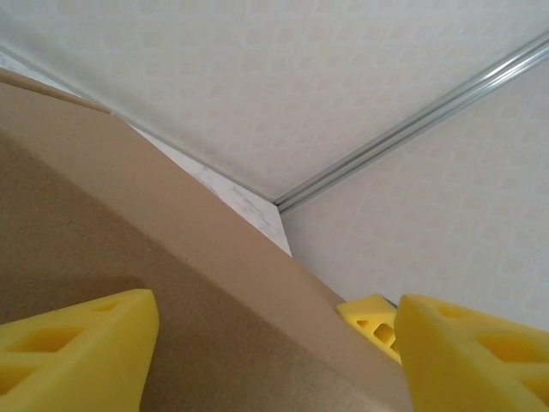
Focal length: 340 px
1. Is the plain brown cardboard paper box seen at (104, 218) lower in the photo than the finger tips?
No.
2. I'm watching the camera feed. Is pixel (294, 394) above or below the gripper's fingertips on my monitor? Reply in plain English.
Pixel (294, 394) appears below the gripper's fingertips in the picture.
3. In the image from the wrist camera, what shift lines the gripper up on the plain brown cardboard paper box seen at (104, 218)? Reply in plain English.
4.5 cm to the left and 2.6 cm up in the gripper's own frame.
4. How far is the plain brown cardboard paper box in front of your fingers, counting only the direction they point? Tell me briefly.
Estimated 0.5 cm.
